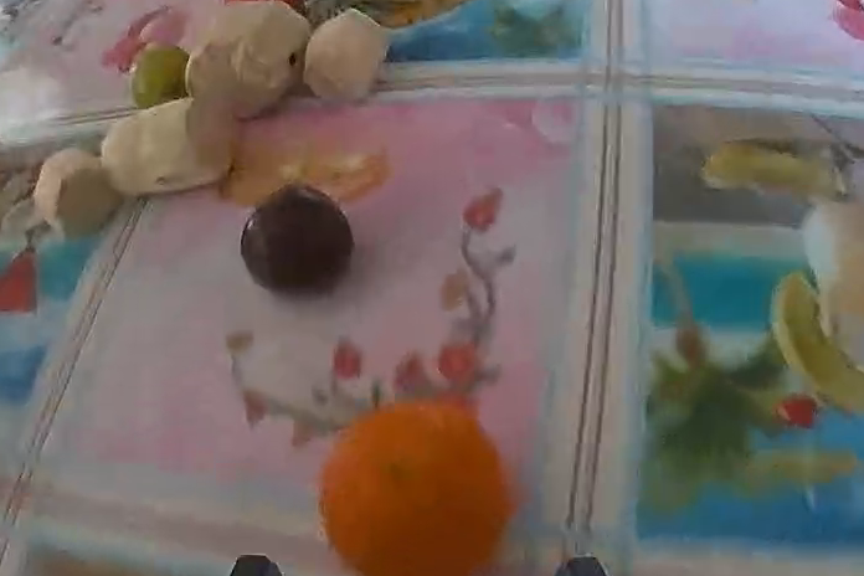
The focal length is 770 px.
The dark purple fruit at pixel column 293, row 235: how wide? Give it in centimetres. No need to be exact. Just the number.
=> 3
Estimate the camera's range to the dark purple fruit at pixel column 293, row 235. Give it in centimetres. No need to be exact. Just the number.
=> 18
